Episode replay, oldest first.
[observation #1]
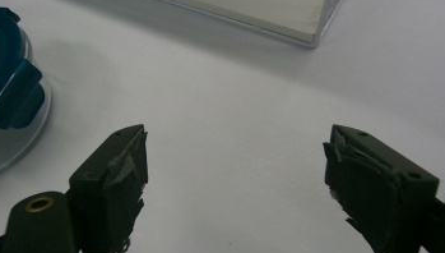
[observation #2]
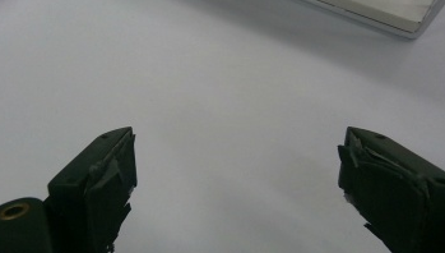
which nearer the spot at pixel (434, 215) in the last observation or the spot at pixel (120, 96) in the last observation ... the spot at pixel (434, 215) in the last observation
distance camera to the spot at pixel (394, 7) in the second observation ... 0.205 metres
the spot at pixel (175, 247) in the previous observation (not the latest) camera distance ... 0.181 metres
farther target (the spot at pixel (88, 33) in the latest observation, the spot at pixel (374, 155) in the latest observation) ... the spot at pixel (88, 33) in the latest observation
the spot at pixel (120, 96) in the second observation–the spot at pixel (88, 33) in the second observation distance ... 0.083 metres
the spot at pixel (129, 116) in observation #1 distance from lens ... 0.236 metres
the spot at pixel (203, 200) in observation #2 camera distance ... 0.180 metres
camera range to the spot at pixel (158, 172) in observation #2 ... 0.192 metres
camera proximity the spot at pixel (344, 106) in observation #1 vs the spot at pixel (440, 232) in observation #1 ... the spot at pixel (440, 232) in observation #1
